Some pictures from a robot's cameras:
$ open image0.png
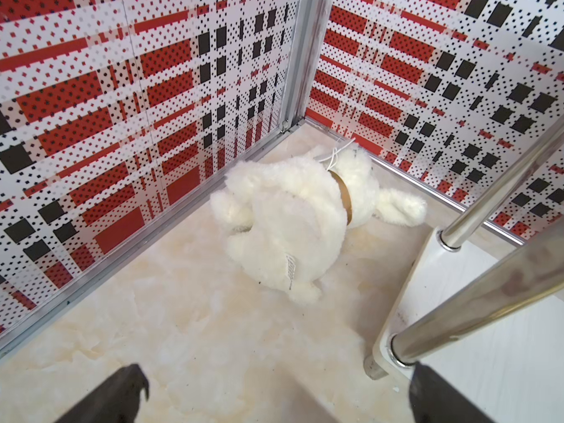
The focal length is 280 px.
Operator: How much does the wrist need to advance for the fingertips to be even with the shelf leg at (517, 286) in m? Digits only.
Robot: 0.064
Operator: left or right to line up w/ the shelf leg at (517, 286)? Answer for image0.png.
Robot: right
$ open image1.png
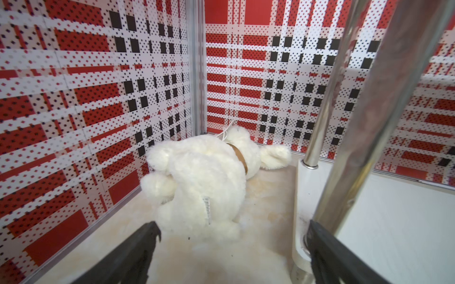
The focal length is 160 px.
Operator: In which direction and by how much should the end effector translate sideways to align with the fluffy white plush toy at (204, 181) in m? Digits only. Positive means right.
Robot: -0.030
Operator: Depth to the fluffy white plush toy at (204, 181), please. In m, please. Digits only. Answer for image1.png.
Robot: 0.192
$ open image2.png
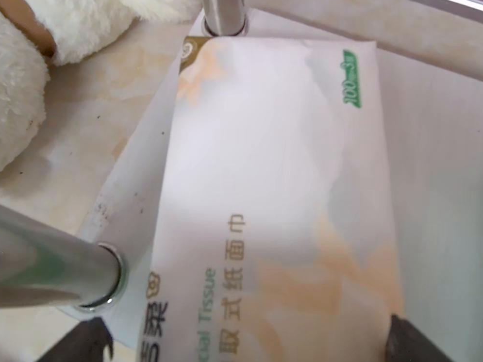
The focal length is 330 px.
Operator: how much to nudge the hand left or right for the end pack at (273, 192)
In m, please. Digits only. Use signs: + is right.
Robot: 0.012
